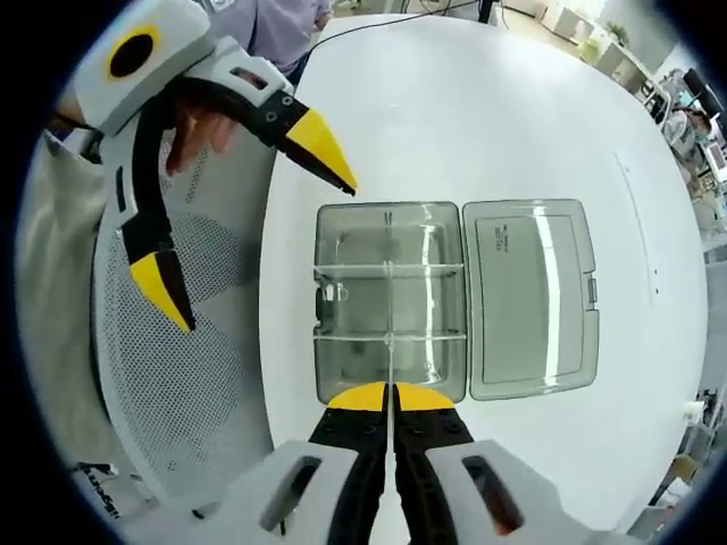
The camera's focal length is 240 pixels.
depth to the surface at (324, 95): 27 cm
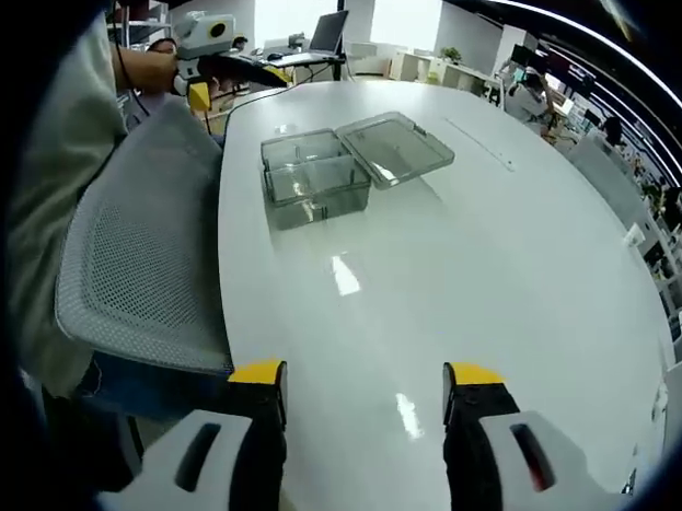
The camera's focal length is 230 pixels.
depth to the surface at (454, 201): 31 cm
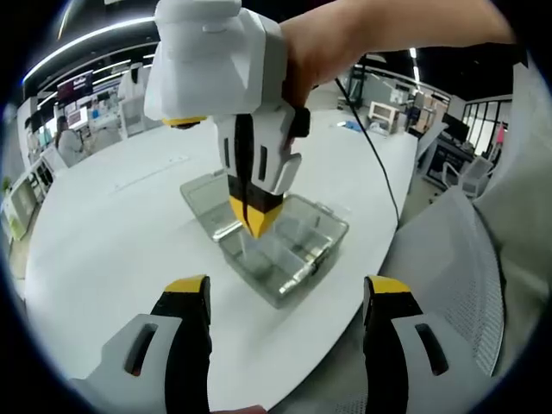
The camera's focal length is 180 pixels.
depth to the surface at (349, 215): 36 cm
